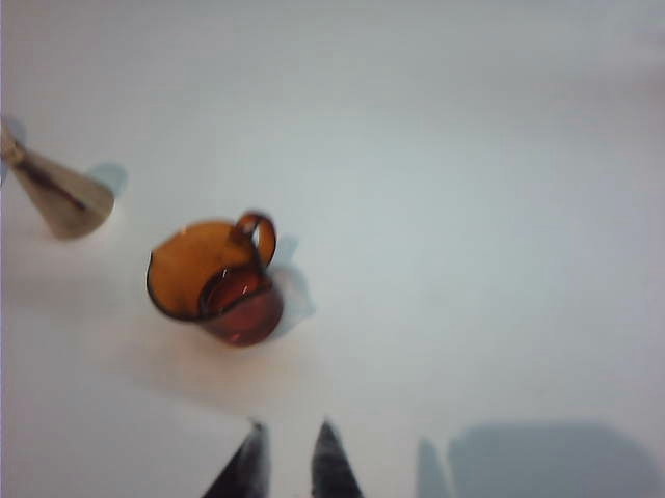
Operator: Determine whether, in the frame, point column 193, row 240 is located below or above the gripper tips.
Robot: above
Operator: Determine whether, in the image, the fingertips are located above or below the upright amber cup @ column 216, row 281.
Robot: below
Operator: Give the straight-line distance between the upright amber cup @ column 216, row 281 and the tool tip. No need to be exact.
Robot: 20 cm
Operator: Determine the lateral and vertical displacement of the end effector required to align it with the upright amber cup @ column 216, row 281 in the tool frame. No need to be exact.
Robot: 7 cm to the left; 9 cm down
